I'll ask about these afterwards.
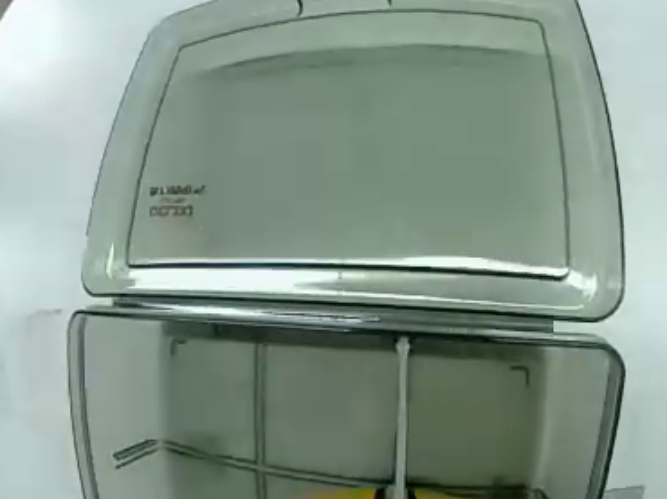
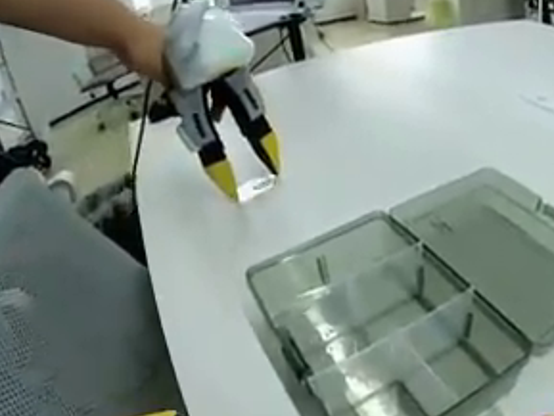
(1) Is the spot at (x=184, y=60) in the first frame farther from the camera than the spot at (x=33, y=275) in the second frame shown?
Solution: No.
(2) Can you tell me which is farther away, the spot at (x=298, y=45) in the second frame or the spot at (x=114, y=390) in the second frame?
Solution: spot at (x=298, y=45) in the second frame
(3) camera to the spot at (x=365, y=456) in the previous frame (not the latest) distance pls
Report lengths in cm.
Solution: 11.8
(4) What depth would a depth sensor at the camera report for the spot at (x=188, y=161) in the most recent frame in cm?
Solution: 57.4
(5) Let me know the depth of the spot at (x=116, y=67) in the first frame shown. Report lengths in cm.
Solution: 19.6
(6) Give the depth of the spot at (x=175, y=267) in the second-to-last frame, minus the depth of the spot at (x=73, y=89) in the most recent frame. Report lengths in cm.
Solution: -386.7
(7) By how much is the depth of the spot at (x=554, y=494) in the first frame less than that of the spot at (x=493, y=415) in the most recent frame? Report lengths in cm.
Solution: 11.2
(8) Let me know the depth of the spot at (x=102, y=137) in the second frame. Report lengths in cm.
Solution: 334.4
